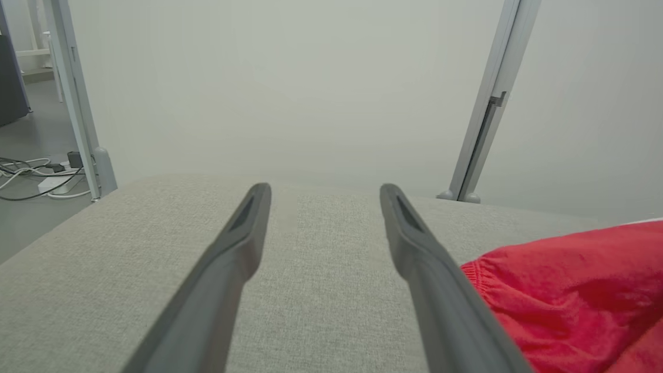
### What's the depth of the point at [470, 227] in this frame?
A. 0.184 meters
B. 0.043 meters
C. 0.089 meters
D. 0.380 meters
D

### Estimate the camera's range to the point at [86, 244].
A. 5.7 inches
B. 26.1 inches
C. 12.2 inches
C

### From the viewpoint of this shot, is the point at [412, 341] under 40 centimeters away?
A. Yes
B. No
A

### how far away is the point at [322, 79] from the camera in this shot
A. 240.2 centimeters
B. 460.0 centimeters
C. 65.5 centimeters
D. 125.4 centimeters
C

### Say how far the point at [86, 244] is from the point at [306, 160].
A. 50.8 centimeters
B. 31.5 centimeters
A

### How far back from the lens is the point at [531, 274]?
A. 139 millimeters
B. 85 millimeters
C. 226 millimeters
C

